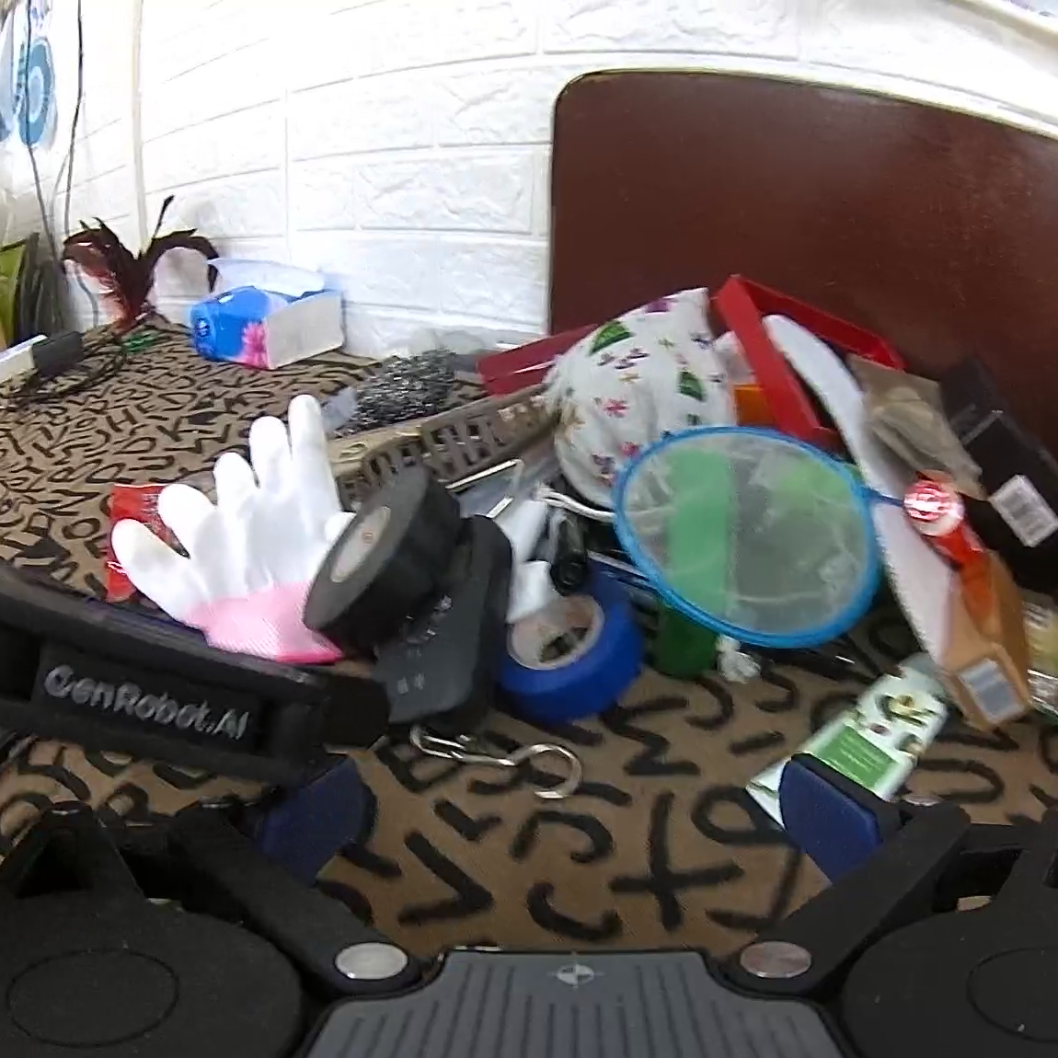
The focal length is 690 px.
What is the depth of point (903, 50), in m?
0.29
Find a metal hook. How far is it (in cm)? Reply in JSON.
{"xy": [451, 749], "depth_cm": 23.3}
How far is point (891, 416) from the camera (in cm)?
27.5
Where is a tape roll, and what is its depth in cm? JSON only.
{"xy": [573, 653], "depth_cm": 24.1}
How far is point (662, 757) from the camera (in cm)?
23.0
